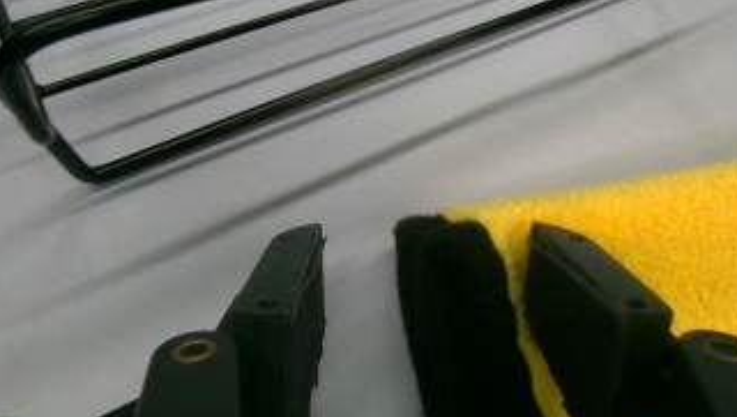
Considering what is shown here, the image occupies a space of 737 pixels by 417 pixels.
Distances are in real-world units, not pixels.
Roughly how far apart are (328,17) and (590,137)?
0.088 meters

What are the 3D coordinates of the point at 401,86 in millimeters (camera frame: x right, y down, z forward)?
(10, -36, 149)

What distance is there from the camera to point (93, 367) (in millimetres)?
105

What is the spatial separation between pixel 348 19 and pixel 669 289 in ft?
0.384

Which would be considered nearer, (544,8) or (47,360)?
(47,360)

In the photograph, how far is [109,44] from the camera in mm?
145

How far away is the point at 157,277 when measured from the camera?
0.116m

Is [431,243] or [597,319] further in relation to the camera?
[431,243]

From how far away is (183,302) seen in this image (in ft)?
0.372

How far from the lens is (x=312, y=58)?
0.493 feet

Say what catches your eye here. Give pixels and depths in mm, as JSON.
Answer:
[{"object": "black hem", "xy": [461, 339], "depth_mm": 86}]

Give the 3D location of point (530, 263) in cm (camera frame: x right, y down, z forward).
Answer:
(3.0, 1.0, 9.3)

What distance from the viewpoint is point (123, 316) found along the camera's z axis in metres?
0.111

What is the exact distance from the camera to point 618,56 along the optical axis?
16.5 cm

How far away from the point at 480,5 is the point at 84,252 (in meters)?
0.139

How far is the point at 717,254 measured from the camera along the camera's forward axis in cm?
11.0

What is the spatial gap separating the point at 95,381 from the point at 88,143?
6.0 cm

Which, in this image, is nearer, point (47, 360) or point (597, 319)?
point (597, 319)
